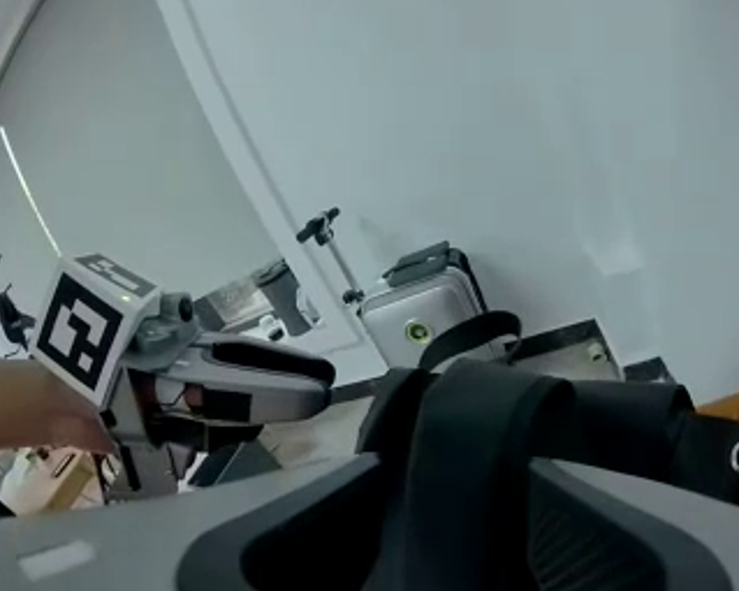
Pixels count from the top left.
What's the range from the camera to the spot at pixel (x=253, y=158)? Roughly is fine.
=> Approx. 1.18 m
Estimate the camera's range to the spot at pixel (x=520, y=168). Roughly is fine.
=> Approx. 0.93 m
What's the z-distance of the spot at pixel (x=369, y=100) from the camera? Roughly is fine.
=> Approx. 0.98 m
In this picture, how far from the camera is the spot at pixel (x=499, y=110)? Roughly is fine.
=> Approx. 0.88 m
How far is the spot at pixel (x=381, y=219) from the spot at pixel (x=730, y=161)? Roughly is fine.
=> Approx. 0.97 m
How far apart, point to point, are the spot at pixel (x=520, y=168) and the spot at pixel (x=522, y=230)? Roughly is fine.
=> Approx. 0.20 m
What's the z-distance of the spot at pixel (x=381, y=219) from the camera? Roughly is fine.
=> Approx. 1.15 m
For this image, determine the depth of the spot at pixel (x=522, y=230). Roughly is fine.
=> Approx. 1.02 m
